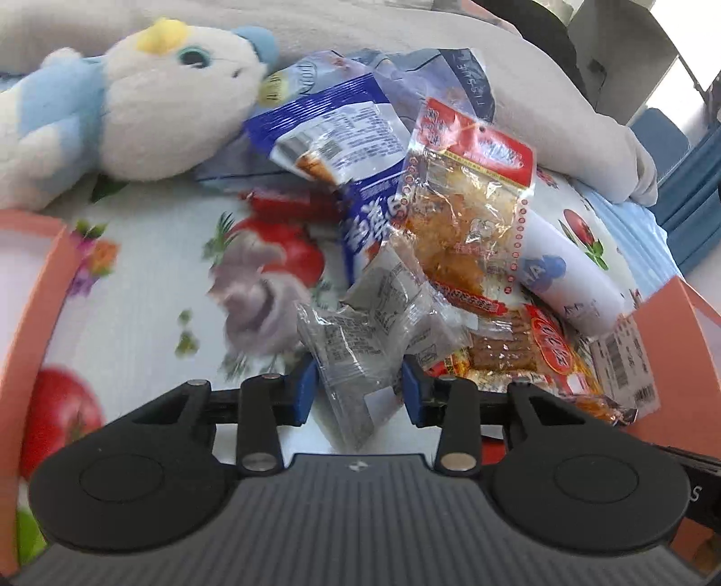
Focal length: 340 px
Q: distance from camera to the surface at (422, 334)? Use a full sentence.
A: From the lens, the surface at (422, 334) is about 6.3 inches away.
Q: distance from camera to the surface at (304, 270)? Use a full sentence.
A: From the lens, the surface at (304, 270) is about 8.2 inches away.
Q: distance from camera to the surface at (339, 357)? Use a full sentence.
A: From the lens, the surface at (339, 357) is about 5.8 inches away.
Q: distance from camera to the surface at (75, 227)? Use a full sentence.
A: From the lens, the surface at (75, 227) is about 6.3 inches away.
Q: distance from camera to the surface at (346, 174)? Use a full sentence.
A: From the lens, the surface at (346, 174) is about 7.9 inches away.
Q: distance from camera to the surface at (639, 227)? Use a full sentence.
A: From the lens, the surface at (639, 227) is about 22.6 inches away.
